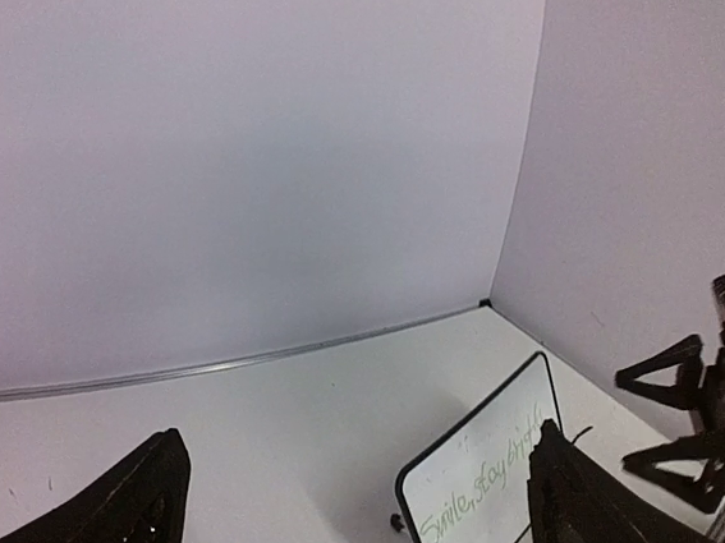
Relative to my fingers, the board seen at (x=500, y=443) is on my right.
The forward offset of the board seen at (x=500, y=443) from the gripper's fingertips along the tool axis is 23.0 centimetres.
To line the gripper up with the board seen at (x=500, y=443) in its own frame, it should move 15.5 centimetres right and 30.8 centimetres down.
